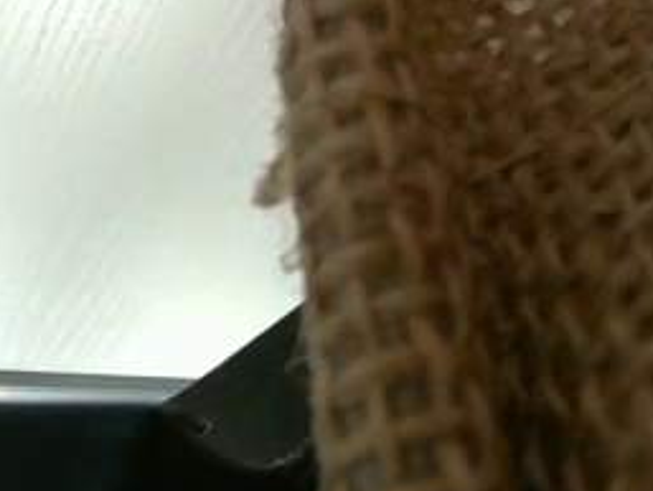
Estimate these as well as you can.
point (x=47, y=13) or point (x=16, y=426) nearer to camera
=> Point (x=16, y=426).
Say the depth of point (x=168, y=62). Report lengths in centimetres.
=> 29.8 cm.
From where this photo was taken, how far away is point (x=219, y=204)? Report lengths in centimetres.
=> 34.7 cm.
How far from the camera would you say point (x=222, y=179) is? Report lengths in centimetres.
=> 33.9 cm.
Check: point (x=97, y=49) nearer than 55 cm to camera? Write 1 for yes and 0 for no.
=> 1
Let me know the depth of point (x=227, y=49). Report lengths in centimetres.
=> 30.2 cm.
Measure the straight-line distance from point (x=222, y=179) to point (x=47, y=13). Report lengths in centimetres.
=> 8.8 cm.
